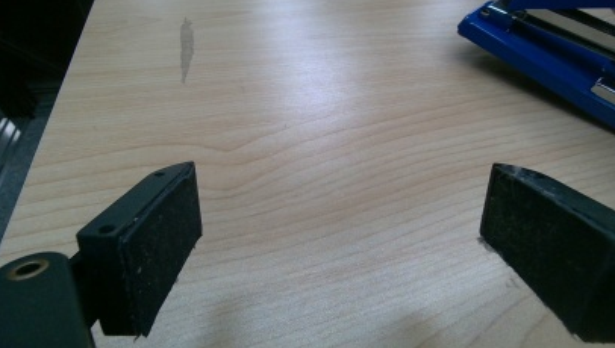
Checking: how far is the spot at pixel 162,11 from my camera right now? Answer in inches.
10.5 in
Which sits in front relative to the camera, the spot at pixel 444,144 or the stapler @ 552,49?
the spot at pixel 444,144
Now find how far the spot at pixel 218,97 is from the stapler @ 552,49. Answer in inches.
8.1 in
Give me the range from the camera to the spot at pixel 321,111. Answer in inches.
7.4 in
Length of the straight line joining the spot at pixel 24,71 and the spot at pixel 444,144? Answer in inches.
51.2 in
